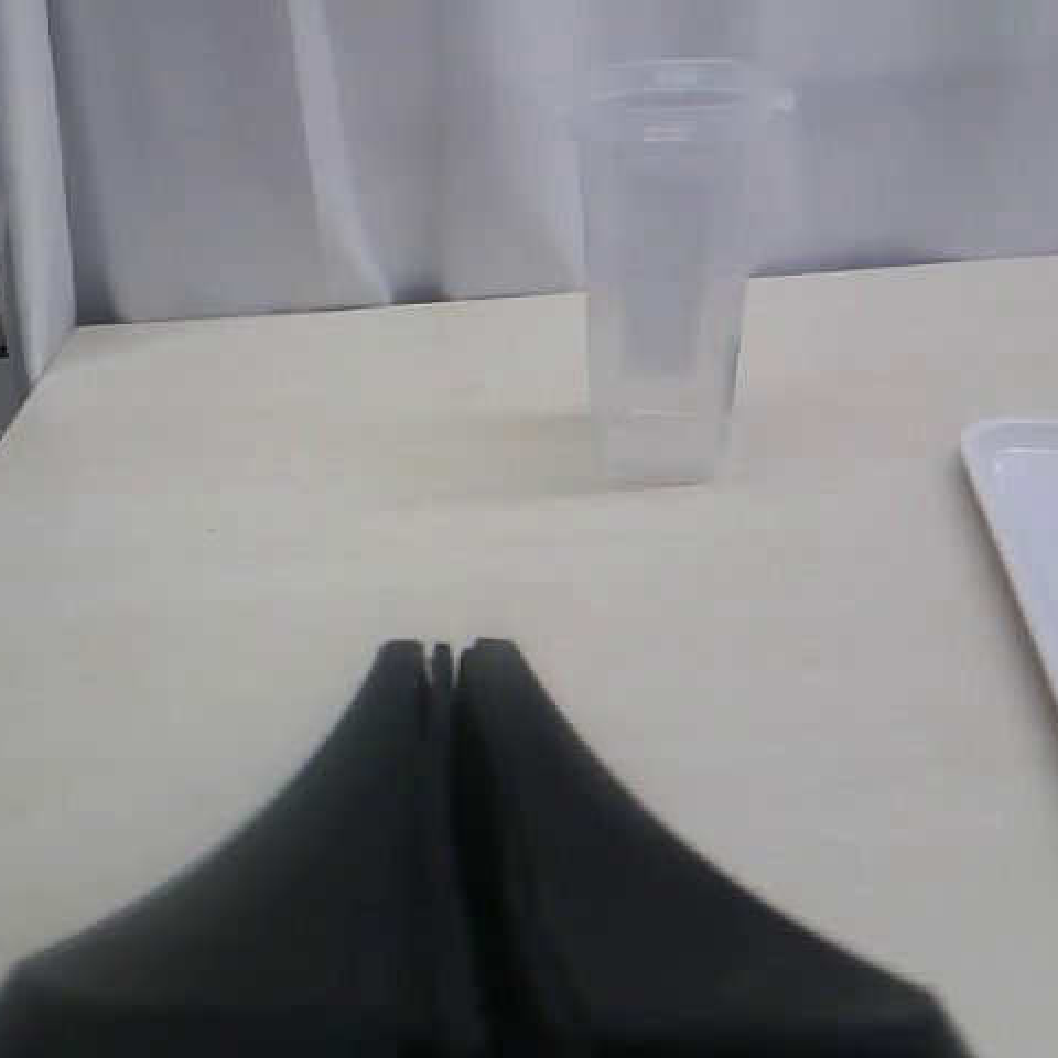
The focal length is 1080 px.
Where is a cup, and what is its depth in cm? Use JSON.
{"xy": [671, 131], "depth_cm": 39.7}
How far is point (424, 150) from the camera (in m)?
0.62
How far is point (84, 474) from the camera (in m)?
0.53
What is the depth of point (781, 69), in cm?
62.1
